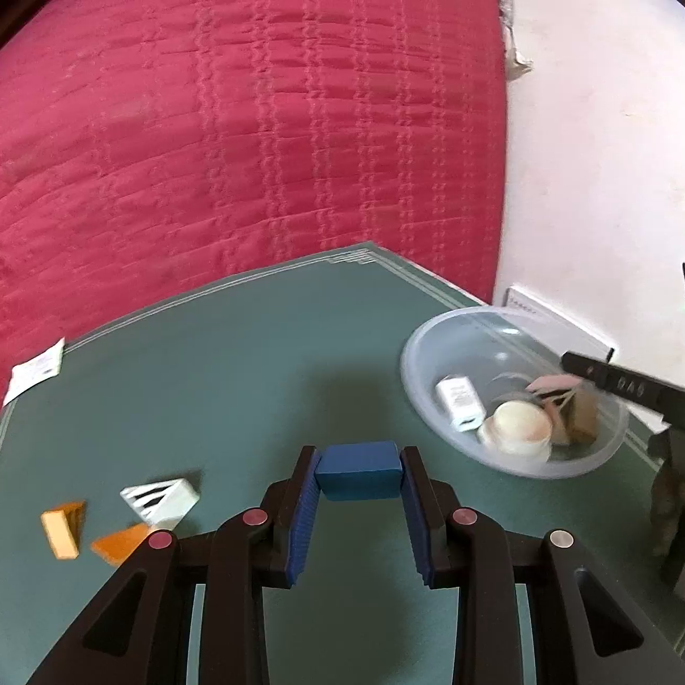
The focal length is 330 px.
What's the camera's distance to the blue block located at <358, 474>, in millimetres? 104
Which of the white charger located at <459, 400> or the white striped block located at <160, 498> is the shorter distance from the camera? white striped block
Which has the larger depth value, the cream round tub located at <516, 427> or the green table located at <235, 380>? green table
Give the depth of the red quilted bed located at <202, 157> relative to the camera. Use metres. 0.418
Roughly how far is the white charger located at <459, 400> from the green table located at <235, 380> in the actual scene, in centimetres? 22.3
